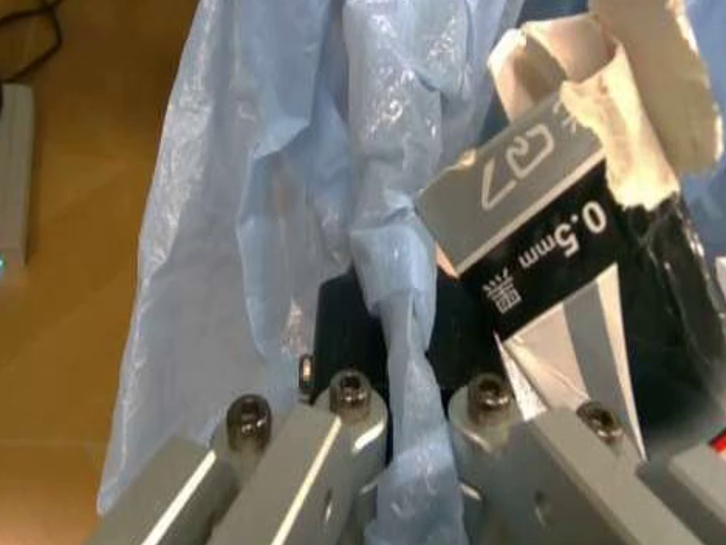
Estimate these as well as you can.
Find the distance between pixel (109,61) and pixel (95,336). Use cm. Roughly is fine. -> 44 cm.
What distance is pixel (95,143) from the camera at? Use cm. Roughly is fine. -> 90 cm.
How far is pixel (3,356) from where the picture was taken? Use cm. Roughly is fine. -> 72 cm.
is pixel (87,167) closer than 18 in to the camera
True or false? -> False.
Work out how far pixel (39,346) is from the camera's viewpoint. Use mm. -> 747 mm.
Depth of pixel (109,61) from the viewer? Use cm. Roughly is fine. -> 98 cm.
